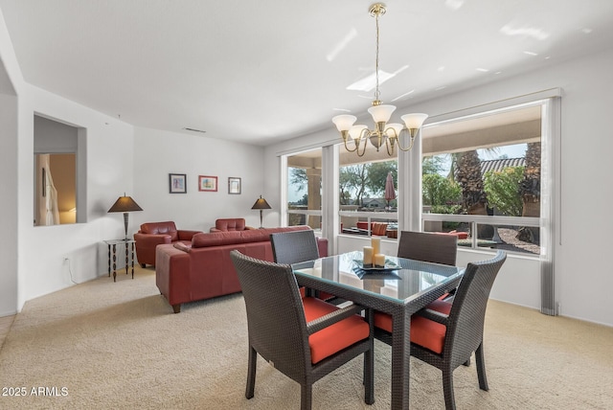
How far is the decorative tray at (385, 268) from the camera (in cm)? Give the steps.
Edge pixels: (354, 268), (401, 267)
Real size ≈ 35.8 cm
Apparent size = √((401 - 354)² + (268 - 267)²) = 47 px
Focal length ≈ 280 px
Distance from the camera = focal length × real size / apparent size = 280 × 35.8 / 47 = 213.3 cm
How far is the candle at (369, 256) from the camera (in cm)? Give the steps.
Edge pixels: (368, 246), (368, 267)
Real size ≈ 16.3 cm
Apparent size = 267 - 246 = 21 px
Distance from the camera = focal length × real size / apparent size = 280 × 16.3 / 21 = 217.3 cm
